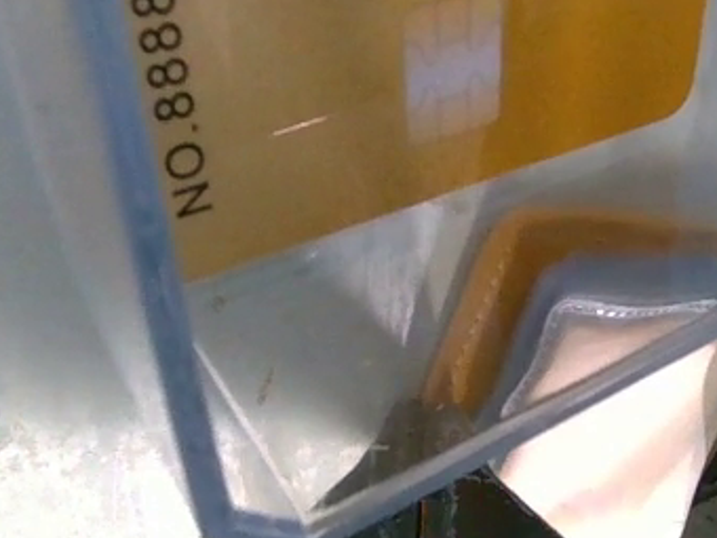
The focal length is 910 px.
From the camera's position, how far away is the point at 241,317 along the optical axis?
12.2 centimetres

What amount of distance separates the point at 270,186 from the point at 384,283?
66 millimetres

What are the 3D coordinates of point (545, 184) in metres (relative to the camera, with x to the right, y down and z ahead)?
(0.029, -0.013, 0.139)

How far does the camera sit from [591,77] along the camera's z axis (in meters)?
0.08

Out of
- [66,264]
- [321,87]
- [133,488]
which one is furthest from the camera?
[133,488]

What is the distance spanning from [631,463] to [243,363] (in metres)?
0.08

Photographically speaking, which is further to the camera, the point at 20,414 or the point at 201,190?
the point at 20,414

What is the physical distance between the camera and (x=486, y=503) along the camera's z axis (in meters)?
0.10

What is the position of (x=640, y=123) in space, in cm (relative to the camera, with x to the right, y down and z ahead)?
(2.6, -1.3, 8.1)

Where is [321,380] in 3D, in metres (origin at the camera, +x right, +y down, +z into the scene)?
(-0.005, 0.017, 0.135)

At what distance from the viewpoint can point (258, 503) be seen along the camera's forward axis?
0.461 feet

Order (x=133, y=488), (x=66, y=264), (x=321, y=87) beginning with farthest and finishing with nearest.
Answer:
(x=133, y=488), (x=66, y=264), (x=321, y=87)

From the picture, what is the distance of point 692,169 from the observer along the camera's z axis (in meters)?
0.15

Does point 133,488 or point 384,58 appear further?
point 133,488

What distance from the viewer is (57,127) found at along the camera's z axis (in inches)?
3.88

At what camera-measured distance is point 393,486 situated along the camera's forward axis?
10.4 cm

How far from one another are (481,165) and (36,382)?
0.07 metres

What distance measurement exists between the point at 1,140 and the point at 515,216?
73 millimetres

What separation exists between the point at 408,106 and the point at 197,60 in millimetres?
16

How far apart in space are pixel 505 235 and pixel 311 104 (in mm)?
78

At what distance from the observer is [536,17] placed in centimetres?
7.0

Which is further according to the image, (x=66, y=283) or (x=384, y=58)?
(x=66, y=283)

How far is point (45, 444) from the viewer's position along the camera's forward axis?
11.8cm
